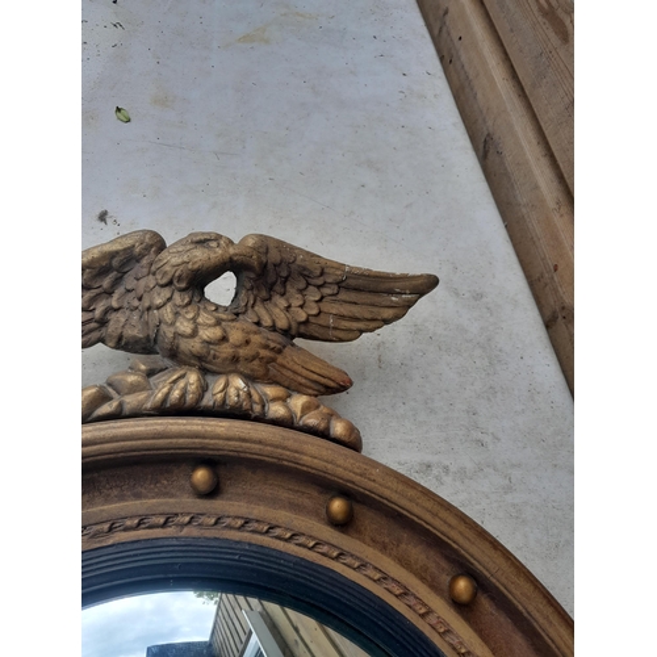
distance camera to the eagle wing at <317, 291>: 25.2 inches
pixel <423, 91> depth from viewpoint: 32.2 inches
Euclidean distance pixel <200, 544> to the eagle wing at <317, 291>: 5.6 inches
